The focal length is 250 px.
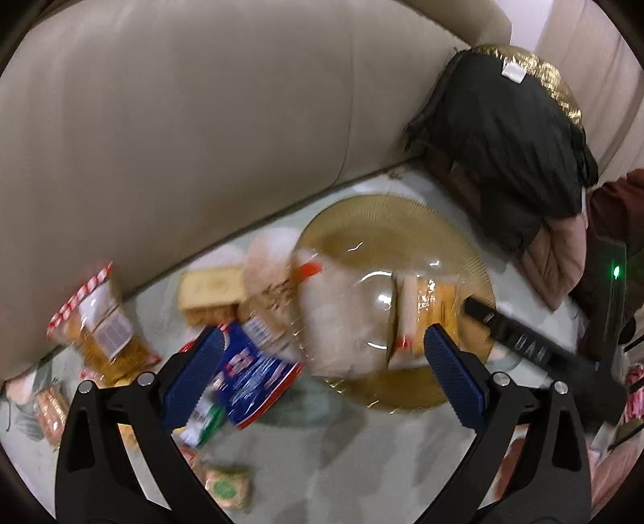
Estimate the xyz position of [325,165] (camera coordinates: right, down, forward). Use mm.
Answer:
(5, -128, 327)

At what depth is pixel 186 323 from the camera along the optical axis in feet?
0.830

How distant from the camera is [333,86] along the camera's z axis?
0.236 metres

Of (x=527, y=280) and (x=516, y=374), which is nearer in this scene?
(x=516, y=374)

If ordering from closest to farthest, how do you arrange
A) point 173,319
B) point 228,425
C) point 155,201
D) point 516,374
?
1. point 155,201
2. point 228,425
3. point 173,319
4. point 516,374

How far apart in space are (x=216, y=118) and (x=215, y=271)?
159 mm

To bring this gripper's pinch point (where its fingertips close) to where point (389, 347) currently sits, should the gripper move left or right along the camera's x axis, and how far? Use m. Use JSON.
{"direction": "right", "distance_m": 0.073}

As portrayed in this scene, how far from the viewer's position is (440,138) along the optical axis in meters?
0.355

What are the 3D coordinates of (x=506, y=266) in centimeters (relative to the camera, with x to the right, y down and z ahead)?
(41.5, 1.8, 44.6)

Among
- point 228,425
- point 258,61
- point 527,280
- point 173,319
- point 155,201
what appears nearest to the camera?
point 258,61

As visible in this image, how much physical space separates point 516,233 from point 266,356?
438 mm

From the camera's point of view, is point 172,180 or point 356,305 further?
point 356,305

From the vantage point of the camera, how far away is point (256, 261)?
1.028 ft

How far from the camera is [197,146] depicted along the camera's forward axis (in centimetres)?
18.6

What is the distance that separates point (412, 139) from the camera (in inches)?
15.88

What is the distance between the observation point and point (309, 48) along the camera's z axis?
185mm

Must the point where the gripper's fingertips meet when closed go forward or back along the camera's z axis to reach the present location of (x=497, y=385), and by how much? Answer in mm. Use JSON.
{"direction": "back", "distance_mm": 73}

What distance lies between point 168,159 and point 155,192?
0.110 ft

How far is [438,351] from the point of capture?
0.093 meters

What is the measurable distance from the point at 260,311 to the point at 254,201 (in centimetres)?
13.3

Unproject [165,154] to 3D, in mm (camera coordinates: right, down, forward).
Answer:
(-131, -88, 167)

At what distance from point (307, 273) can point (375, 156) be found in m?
0.263

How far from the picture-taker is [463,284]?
0.302m

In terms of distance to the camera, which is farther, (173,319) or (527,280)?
(527,280)

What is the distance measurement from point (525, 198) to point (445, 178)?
0.698ft

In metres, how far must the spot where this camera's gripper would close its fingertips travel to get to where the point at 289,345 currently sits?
0.148

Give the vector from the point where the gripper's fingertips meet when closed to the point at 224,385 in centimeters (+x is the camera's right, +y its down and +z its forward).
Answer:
(-9.2, 8.6, 7.1)
